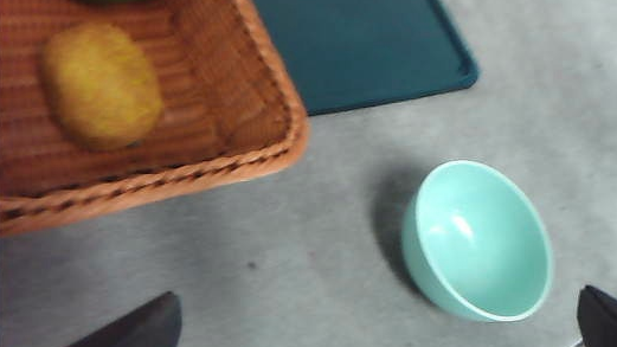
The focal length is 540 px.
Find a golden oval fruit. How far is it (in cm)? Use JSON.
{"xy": [102, 85], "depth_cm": 29.2}
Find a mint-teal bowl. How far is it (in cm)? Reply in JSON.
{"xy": [481, 241], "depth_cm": 43.8}
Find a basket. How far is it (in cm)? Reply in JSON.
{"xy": [259, 68], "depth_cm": 34.2}
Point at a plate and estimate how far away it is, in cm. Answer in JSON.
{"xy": [345, 26], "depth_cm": 48.3}
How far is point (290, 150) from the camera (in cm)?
32.0
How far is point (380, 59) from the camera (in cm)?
48.8
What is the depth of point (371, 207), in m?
0.413
